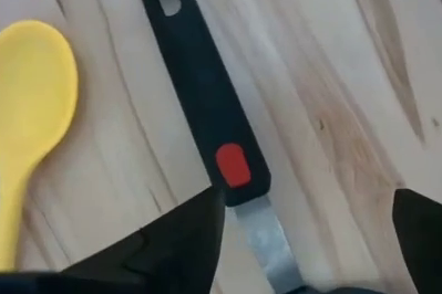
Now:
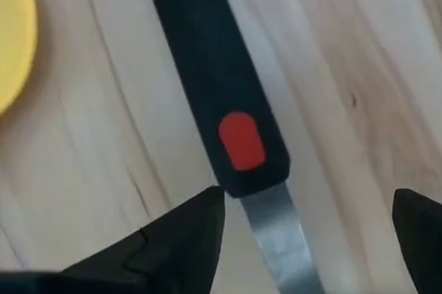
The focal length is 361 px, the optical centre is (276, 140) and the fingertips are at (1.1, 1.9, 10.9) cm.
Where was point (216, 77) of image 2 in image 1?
[212, 116]
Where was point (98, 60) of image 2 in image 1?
[121, 100]
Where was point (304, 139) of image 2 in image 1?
[282, 158]
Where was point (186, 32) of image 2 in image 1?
[188, 80]
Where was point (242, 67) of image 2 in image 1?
[231, 106]
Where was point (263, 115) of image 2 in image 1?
[248, 143]
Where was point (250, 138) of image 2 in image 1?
[239, 163]
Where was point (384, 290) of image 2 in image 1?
[351, 274]
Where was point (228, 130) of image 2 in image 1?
[223, 158]
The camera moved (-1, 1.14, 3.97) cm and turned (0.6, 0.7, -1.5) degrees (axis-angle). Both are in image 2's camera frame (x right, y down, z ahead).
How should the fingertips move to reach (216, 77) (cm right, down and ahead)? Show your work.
Match in image 1: (212, 116)
Lens distortion: small
With the camera's turn undone = (212, 116) rotated by (-0.6, -0.7, 1.5) degrees = (208, 118)
Shift in y = 118 - 77 = 41 px
Pixels from centre = 118 - 140 = -22 px
Depth = (focal length * move down - pixels from centre * move ahead) / shift = (361 * 1.14 - (-22) * 3.97) / 41 = (411.54 - (-87.34)) / 41 = 498.88 / 41 = 12.2 cm
Right of the camera = (x - centre x) * depth / focal length = (216 - 276) * 12.2 / 361 = -2.0 cm
Down from the camera = (y - centre y) * depth / focal length = (77 - 140) * 12.2 / 361 = -2.1 cm
Offset = (right, down, depth) - fingertips = (-2.0, -2.1, 12.2) - (1.1, 1.9, 10.9) = (-3.1, -4.0, 1.3) cm
Would the fingertips close on that exact spot? no
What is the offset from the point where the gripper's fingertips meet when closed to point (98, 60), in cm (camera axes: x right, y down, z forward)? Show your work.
Match in image 1: (121, 100)
Lens distortion: small
With the camera's turn undone = (121, 100) rotated by (-0.6, -0.7, 1.5) degrees = (117, 100)
Shift in y = 100 - 60 = 40 px
Pixels from centre = 100 - 140 = -40 px
Depth = (focal length * move down - pixels from centre * move ahead) / shift = (361 * 1.14 - (-40) * 3.97) / 40 = (411.54 - (-158.8)) / 40 = 570.34 / 40 = 14.3 cm
Right of the camera = (x - centre x) * depth / focal length = (98 - 276) * 14.3 / 361 = -7.1 cm
Down from the camera = (y - centre y) * depth / focal length = (60 - 140) * 14.3 / 361 = -3.2 cm
Offset = (right, down, depth) - fingertips = (-7.1, -3.2, 14.3) - (1.1, 1.9, 10.9) = (-8.2, -5.1, 3.4) cm
Would the fingertips close on that exact spot? no
